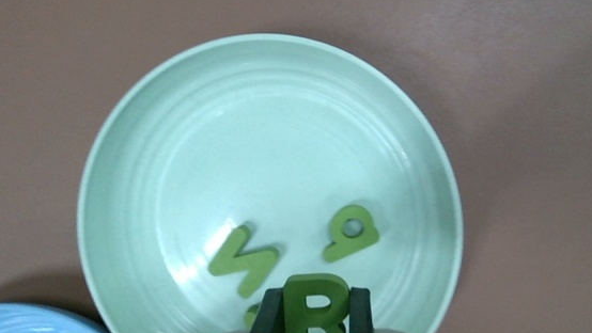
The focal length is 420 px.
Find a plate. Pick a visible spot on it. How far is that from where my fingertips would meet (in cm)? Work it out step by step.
Where the fingertips would meet: pixel (316, 308), depth ≈ 16.4 cm
Plate: pixel (262, 132), depth ≈ 22.8 cm
Forward = object depth − fingertip depth = 22.8 − 16.4 = 6.4 cm
Right of the fingertips ≈ -3.4 cm
Down from the fingertips ≈ -7.4 cm
Total distance = √(forward² + right² + down²) = √(6.4² + (-3.4)² + (-7.4)²) = 10.4 cm
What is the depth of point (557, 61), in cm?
21.9
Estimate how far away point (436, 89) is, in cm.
22.5
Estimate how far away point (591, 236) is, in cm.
22.3
